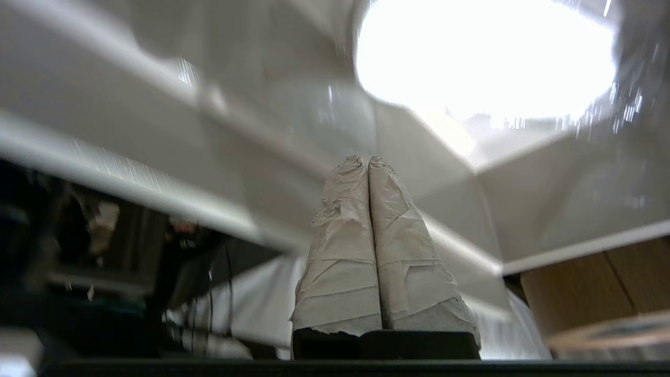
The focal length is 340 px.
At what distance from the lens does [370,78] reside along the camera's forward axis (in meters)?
0.315

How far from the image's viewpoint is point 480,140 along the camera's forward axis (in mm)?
448

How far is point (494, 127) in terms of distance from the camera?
0.430m

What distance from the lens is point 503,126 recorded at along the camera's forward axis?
0.429 meters

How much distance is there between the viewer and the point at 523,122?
42.6cm

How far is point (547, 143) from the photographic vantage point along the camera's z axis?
45.0cm

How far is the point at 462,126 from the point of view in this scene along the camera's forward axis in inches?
16.78

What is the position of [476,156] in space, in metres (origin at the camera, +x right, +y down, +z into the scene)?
(0.194, -0.046, 0.474)

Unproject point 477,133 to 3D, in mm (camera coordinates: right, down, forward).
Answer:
(181, -73, 436)

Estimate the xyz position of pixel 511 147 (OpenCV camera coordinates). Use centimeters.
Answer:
(23.9, -5.8, 46.2)

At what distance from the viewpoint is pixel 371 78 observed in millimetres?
315

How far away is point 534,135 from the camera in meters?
0.444
